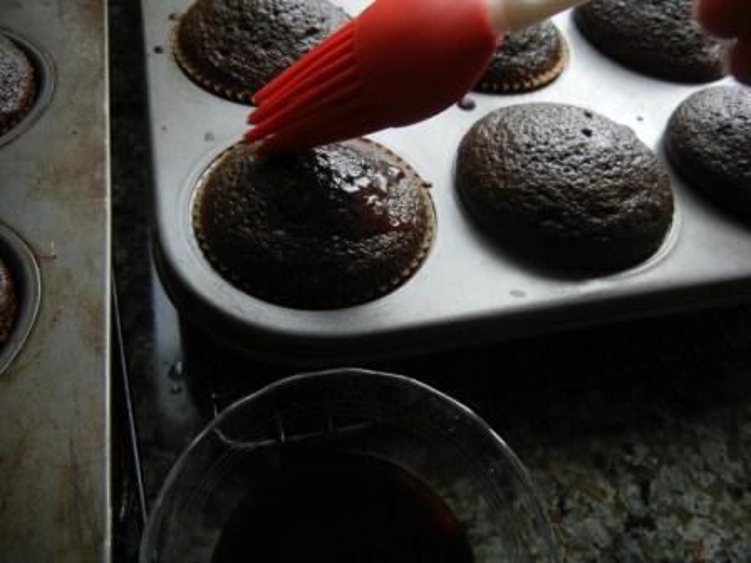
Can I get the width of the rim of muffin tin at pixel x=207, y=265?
7.4 centimeters
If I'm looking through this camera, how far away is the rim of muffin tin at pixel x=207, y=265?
33.0 centimeters
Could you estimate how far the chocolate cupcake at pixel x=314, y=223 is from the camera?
33.3 centimeters
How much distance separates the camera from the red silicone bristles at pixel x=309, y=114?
31.8 centimeters
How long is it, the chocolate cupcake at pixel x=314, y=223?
6.7 centimeters
